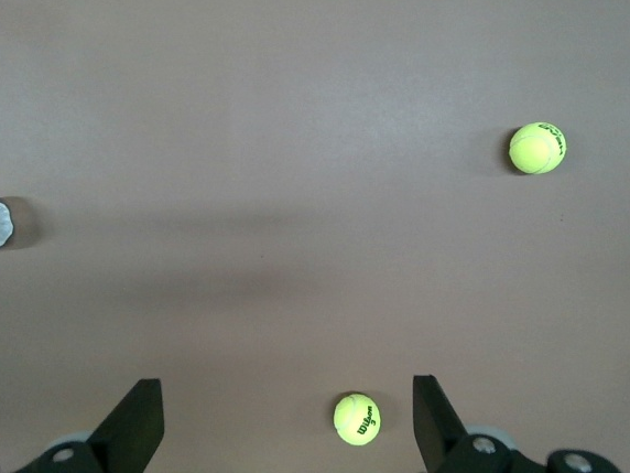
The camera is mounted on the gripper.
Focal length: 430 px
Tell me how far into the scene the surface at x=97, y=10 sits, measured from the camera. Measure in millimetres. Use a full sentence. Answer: Relative to the camera, the surface at x=97, y=10 sits at a depth of 562 mm.
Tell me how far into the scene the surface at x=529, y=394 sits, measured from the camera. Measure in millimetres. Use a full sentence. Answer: Relative to the camera, the surface at x=529, y=394 sits at a depth of 658 mm.
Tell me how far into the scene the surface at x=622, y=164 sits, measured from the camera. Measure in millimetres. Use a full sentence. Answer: Relative to the camera, the surface at x=622, y=164 sits at a depth of 591 mm.
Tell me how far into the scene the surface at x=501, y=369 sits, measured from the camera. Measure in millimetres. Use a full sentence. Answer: Relative to the camera, the surface at x=501, y=369 sits at a depth of 651 mm.
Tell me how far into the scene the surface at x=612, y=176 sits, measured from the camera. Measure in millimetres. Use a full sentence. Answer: Relative to the camera, the surface at x=612, y=176 sits at a depth of 594 mm.
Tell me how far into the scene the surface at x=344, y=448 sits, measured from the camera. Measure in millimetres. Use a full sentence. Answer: Relative to the camera, the surface at x=344, y=448 sits at a depth of 680 mm.
